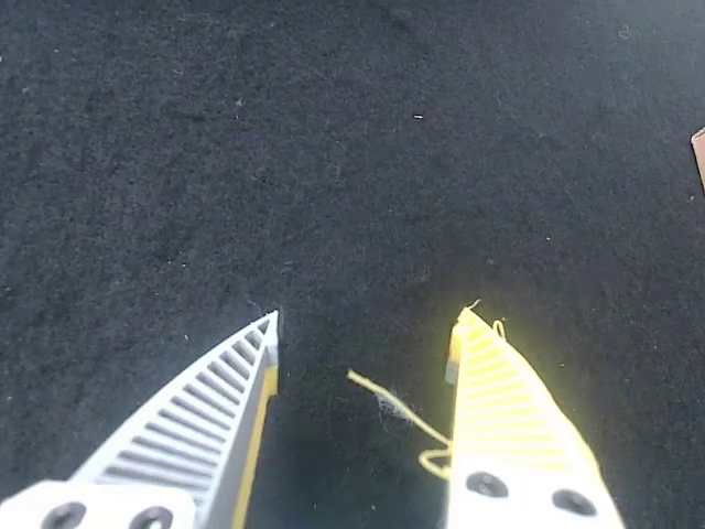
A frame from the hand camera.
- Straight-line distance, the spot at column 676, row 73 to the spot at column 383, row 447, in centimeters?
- 24.7 cm.
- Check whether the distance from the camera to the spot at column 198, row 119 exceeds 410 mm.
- No.
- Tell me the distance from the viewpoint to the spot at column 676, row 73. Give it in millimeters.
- 262 mm.
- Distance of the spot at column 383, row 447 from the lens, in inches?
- 6.5 in.
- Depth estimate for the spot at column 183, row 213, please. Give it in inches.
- 6.5 in.
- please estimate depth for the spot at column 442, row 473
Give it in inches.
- 6.3 in.
